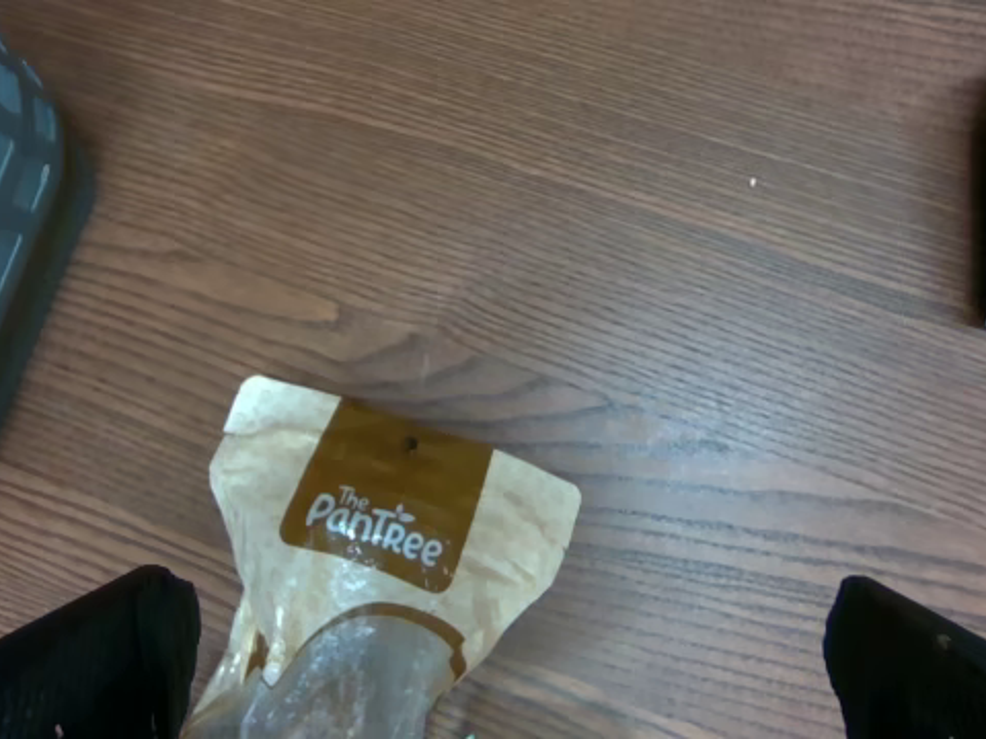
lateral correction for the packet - Left
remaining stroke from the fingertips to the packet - 13.0 cm
